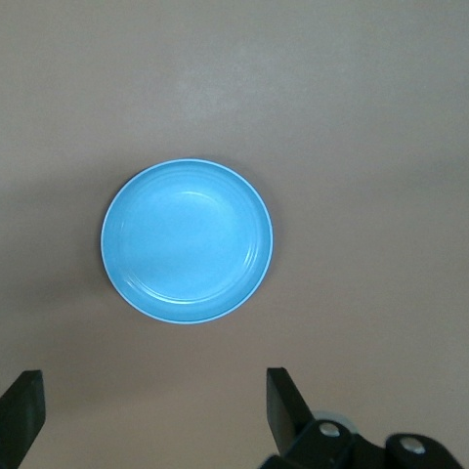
Aligning the claw with the blue plate at (186, 236) in the end effector's frame takes 0.8 inches right and 1.0 inches up.
Along the tool axis, the blue plate at (186, 236) sits beyond the tool tip by 11.5 inches.
